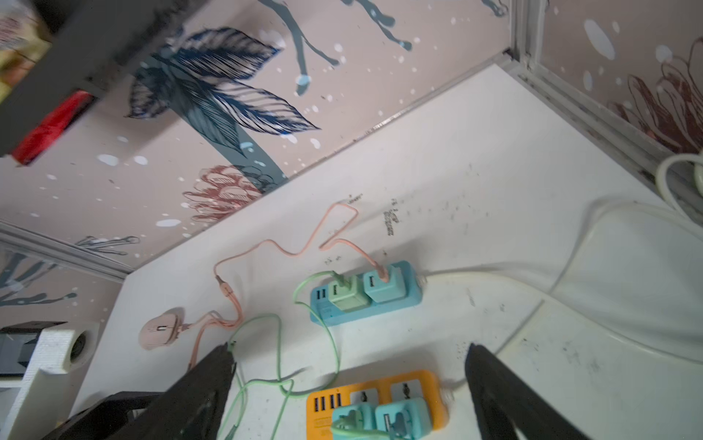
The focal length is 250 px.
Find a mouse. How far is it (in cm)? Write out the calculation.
Pixel: (159, 332)
Edges: (138, 341), (180, 323)
Span in the image = sqrt((180 - 138)^2 + (341 - 323)^2) = 46 px
Physical span: about 9.1 cm
Depth = focal length * physical span / span in the image = 250 * 9.1 / 46 = 49.5 cm
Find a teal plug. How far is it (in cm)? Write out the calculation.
Pixel: (382, 290)
Edges: (364, 290), (403, 280)
Span in the image = sqrt((403 - 364)^2 + (290 - 280)^2) = 40 px
Physical span: about 4.7 cm
Depth = focal length * physical span / span in the image = 250 * 4.7 / 40 = 29.4 cm
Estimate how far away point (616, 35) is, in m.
0.323
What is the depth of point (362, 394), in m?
0.279
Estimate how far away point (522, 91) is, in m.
0.413
